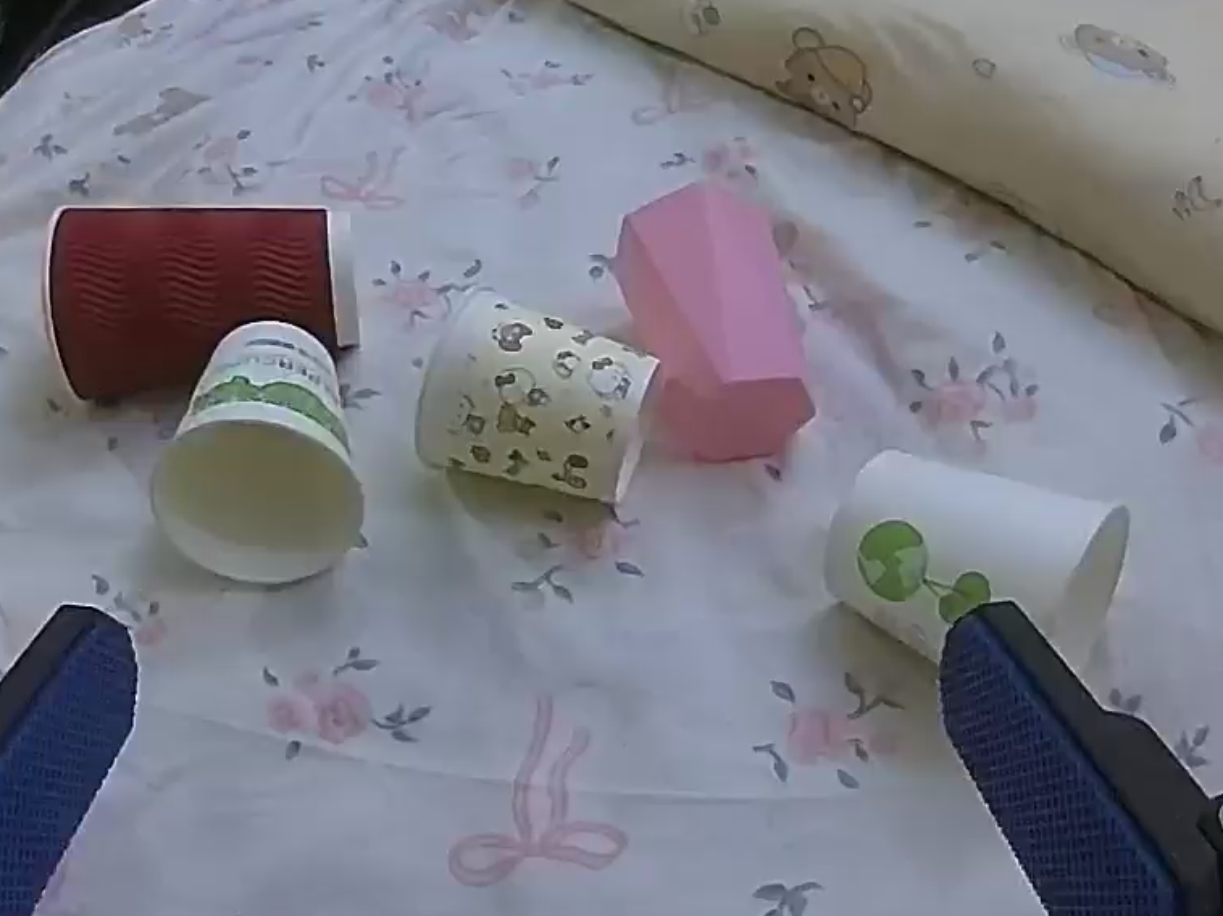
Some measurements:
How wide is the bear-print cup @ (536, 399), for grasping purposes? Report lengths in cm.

The true width of the bear-print cup @ (536, 399) is 7 centimeters.

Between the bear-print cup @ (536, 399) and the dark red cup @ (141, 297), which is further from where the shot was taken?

In terms of distance to the camera, between the dark red cup @ (141, 297) and the bear-print cup @ (536, 399) the larger belongs to the dark red cup.

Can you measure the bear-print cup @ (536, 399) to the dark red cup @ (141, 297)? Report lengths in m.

The direct distance between the bear-print cup @ (536, 399) and the dark red cup @ (141, 297) works out to 0.17 meters.

